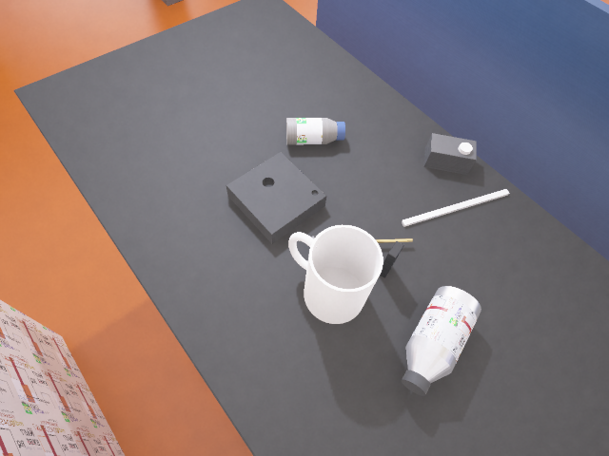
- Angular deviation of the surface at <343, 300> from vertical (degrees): 0°
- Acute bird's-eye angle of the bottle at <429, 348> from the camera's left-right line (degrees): 55°
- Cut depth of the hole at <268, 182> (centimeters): 1 cm
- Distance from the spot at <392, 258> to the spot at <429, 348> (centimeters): 11 cm
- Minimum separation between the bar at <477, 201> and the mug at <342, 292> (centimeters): 11 cm
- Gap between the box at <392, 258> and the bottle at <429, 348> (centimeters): 6 cm
